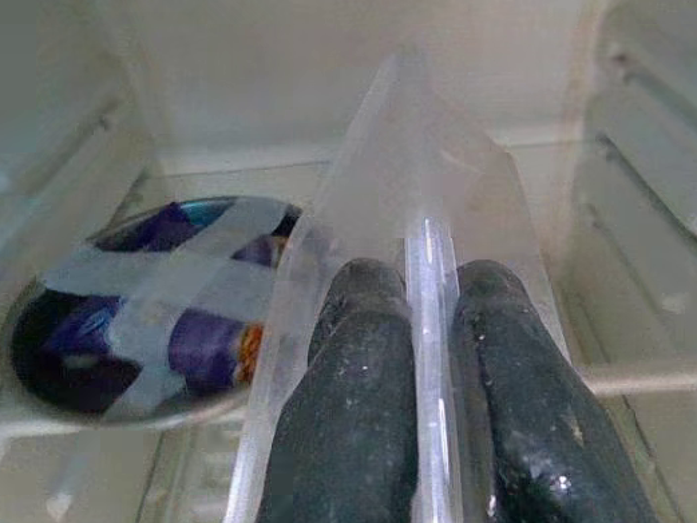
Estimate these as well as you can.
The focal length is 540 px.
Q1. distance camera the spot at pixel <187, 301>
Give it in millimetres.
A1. about 241 mm

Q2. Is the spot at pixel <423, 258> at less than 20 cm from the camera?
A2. yes

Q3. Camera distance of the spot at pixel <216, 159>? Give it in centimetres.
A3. about 42.0 cm

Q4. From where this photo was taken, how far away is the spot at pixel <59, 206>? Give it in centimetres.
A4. about 31.3 cm

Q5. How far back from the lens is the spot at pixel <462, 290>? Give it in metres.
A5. about 0.083 m

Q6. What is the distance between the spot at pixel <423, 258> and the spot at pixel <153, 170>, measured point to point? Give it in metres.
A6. about 0.369 m

